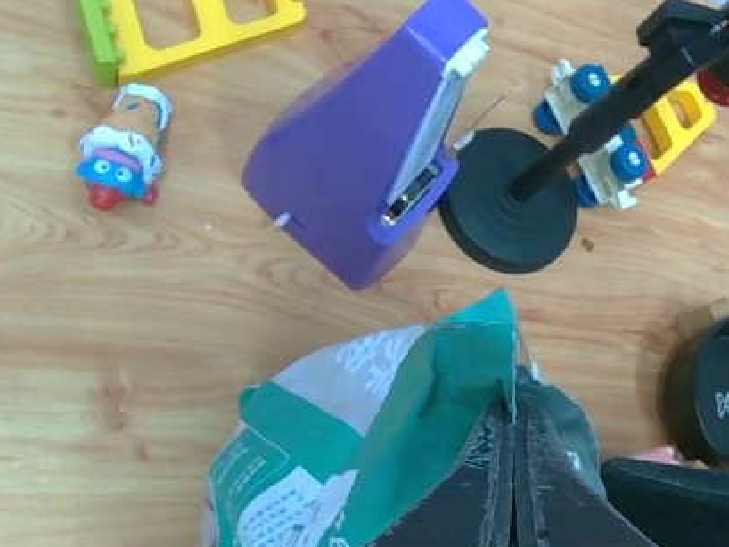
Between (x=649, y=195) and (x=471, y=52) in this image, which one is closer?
(x=471, y=52)

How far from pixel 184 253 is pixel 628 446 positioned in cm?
32.9

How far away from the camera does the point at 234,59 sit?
539 millimetres

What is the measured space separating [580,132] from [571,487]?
0.39 metres

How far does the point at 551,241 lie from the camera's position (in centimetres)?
55.1

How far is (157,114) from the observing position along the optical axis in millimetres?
491

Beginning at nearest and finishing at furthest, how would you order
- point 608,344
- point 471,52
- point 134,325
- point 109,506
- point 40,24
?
point 471,52 < point 109,506 < point 134,325 < point 40,24 < point 608,344

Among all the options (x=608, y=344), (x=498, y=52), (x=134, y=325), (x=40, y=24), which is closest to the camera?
(x=134, y=325)

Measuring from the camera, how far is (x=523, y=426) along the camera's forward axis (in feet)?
0.41

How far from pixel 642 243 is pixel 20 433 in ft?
1.45

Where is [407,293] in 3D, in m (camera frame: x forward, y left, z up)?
(0.523, -0.031, -0.013)

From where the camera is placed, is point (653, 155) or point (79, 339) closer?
point (79, 339)

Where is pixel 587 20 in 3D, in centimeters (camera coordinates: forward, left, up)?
(64.4, -18.9, 21.5)

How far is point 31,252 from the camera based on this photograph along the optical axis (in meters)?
0.47

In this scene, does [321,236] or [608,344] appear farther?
[608,344]

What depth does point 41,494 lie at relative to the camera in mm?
432

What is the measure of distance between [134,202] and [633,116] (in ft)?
0.97

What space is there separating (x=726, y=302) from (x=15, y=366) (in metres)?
0.47

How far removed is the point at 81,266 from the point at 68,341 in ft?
0.14

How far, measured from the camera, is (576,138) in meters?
0.46

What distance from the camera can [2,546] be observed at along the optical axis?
0.42 m

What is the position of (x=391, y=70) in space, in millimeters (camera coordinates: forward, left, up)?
(366, -14, 93)

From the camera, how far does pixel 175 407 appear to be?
1.518 feet
